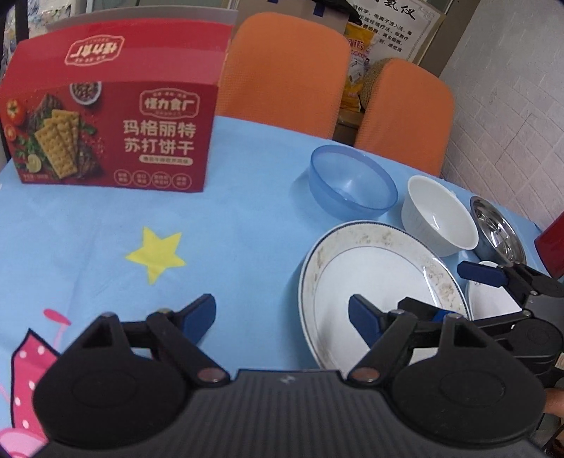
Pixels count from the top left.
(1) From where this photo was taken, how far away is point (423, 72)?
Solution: 68.1 centimeters.
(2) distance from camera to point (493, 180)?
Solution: 72.9 centimeters.
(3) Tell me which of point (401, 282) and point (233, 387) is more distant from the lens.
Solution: Point (401, 282).
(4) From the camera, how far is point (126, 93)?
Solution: 14.4 centimeters.
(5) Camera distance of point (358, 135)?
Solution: 78.2 centimeters.
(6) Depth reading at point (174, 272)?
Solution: 18.2 centimeters.
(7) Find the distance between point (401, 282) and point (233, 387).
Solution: 21.3 centimeters.
